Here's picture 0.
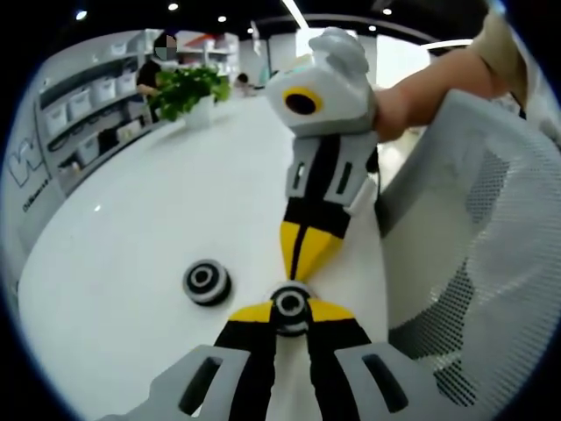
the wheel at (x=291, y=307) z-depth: 12.4 cm
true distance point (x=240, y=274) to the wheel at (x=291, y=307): 6.4 cm
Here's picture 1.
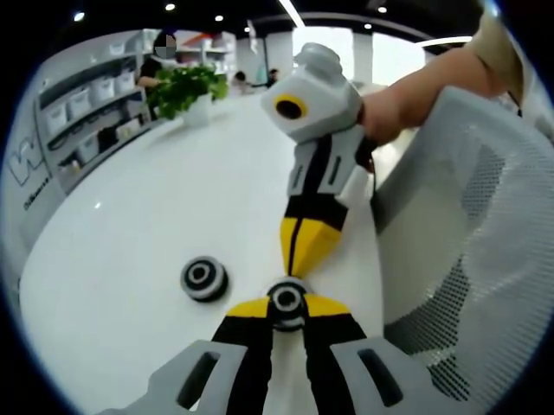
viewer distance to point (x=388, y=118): 15.4 cm
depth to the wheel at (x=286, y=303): 12.4 cm
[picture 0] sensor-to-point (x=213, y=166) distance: 34.6 cm
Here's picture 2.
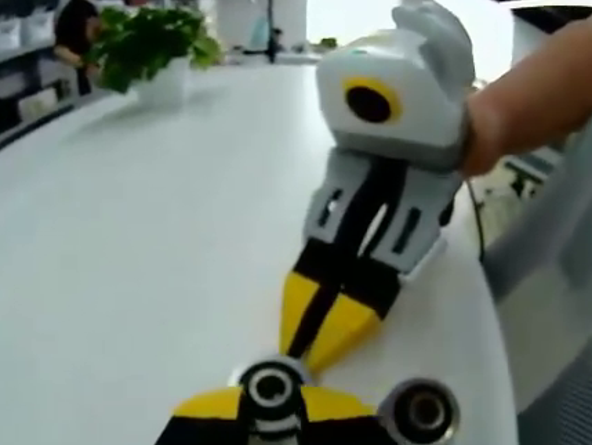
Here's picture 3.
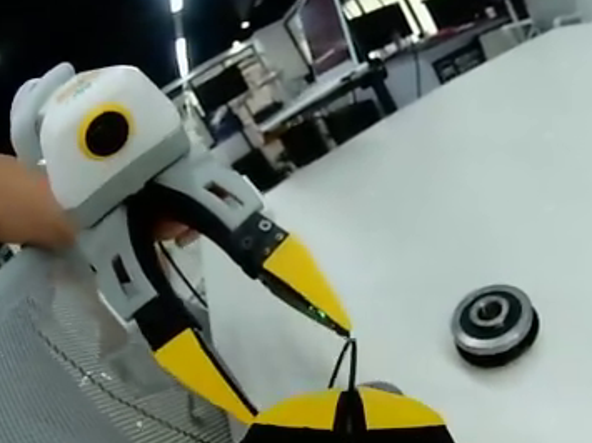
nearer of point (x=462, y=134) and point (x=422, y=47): point (x=462, y=134)
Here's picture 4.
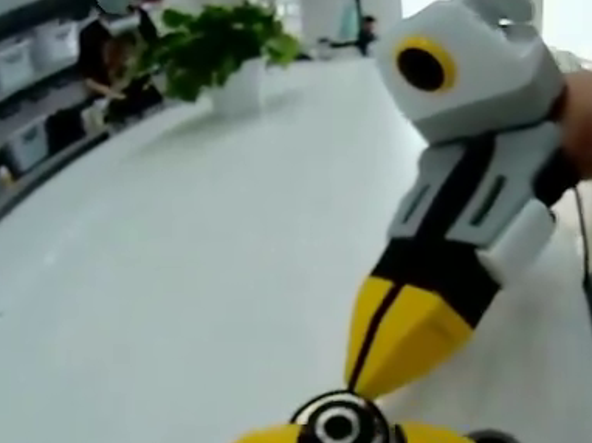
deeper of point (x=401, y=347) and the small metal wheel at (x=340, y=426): the small metal wheel at (x=340, y=426)
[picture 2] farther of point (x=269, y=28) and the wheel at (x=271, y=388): point (x=269, y=28)
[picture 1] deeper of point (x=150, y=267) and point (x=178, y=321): point (x=150, y=267)
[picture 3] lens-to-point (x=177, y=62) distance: 438.1 cm
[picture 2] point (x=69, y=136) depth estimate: 54.0 cm
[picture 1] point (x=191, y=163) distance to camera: 35.8 cm
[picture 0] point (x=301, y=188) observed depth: 15.6 cm
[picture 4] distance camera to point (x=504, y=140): 11.9 cm
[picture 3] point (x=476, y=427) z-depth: 12.0 cm
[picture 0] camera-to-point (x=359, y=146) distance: 12.6 cm
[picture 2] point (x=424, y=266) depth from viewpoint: 13.1 cm
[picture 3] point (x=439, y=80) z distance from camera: 189.9 cm
